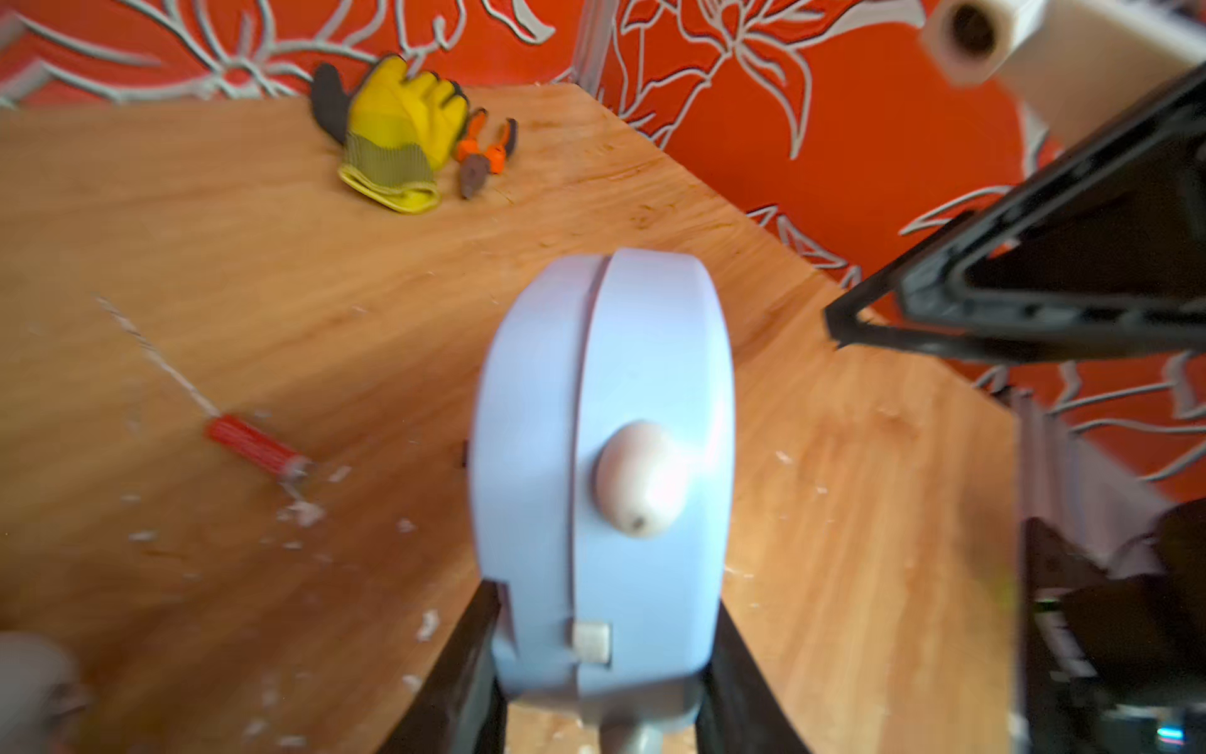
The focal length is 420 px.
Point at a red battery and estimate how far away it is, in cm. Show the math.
Position in the image: (274, 457)
Endpoints: (211, 422), (304, 475)
Size in the image = sqrt((304 - 211)**2 + (475 - 422)**2) = 107 px
True size ~ 5.0 cm
Depth = focal length * true size / size in the image = 420 * 5.0 / 107 = 19.6 cm
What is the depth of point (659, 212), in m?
0.489
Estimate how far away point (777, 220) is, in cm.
60.8
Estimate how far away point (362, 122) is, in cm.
35.9
